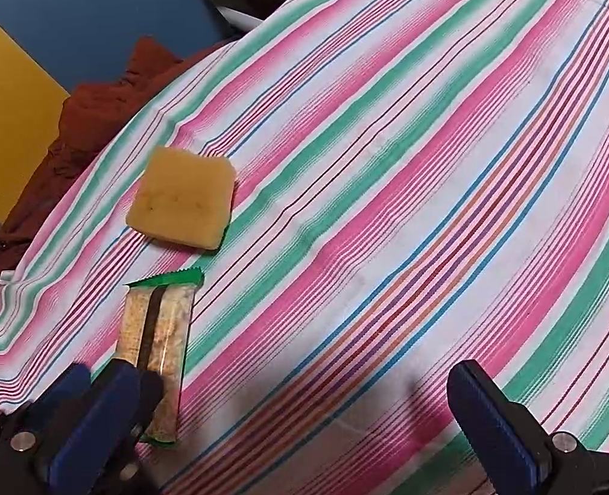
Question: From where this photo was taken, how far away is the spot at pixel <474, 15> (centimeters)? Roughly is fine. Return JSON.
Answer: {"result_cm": 23}

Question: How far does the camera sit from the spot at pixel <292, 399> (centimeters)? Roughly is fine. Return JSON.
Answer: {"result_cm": 17}

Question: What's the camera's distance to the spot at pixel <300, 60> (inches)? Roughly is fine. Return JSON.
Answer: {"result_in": 11}

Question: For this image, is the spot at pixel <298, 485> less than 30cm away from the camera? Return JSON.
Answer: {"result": true}

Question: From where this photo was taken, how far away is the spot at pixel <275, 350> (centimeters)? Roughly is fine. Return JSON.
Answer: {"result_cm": 19}

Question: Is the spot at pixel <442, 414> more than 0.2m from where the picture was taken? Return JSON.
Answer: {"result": false}

